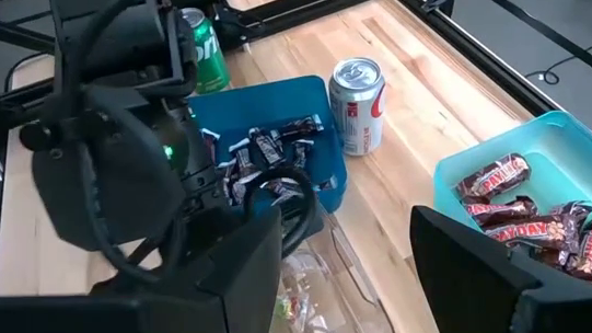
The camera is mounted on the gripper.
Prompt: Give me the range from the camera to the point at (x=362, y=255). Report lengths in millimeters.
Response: Close to 402 millimeters.

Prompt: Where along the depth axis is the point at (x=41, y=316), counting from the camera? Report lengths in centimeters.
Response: The depth is 3.7 centimeters.

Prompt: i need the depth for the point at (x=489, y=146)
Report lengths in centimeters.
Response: Its depth is about 39.3 centimeters.

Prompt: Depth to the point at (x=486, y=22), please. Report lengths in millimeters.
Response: The depth is 1930 millimeters.

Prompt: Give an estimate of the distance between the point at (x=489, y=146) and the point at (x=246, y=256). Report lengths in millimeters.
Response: Roughly 398 millimeters in a straight line.

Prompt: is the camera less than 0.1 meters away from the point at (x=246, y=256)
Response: yep

